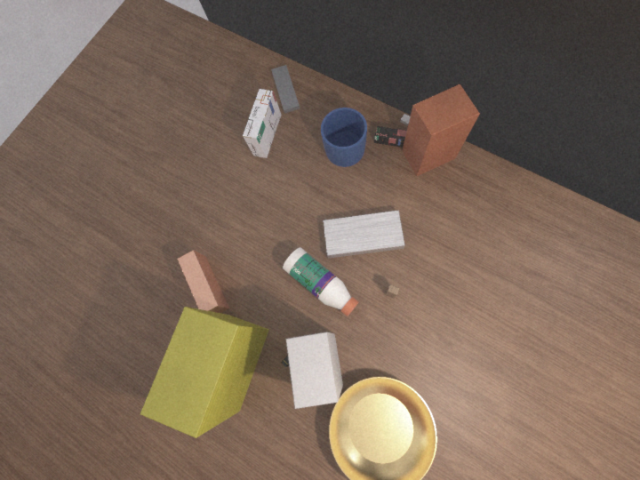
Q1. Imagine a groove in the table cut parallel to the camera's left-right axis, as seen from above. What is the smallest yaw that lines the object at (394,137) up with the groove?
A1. 13°

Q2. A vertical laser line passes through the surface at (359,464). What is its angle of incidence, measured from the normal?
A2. 35°

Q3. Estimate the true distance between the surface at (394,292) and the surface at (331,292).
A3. 9.8 centimeters

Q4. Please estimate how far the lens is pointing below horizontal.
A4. 74°

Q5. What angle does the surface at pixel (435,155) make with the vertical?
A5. 0°

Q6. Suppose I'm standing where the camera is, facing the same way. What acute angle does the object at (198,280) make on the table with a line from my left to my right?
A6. 62°

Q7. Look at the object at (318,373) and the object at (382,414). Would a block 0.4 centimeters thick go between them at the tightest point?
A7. yep

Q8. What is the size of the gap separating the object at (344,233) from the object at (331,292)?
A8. 1.8 centimeters

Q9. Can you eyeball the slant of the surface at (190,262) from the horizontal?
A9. 0°

